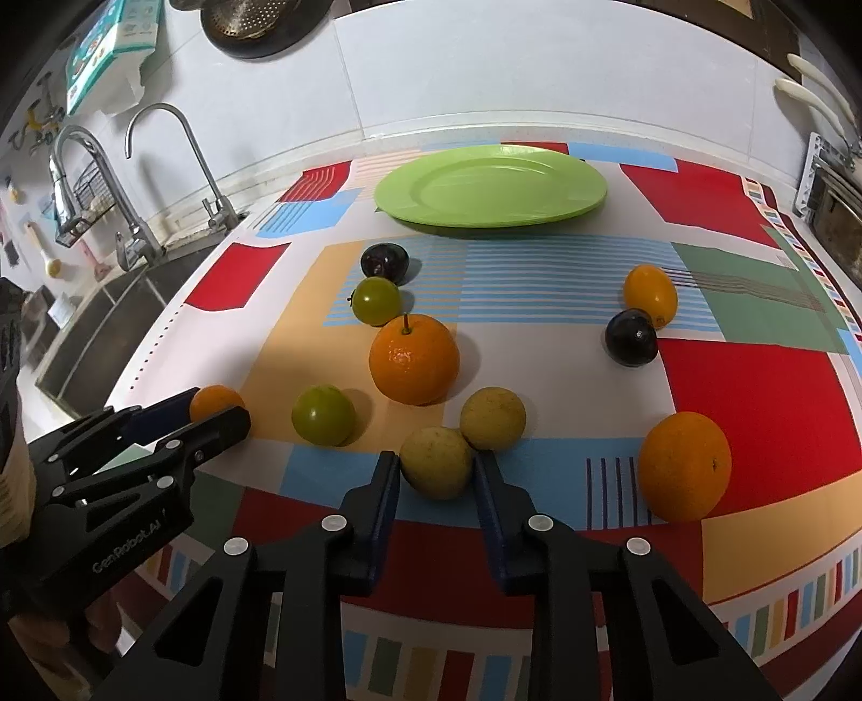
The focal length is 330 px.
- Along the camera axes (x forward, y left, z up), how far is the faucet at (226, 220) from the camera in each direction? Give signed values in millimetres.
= (392, 318, 229)
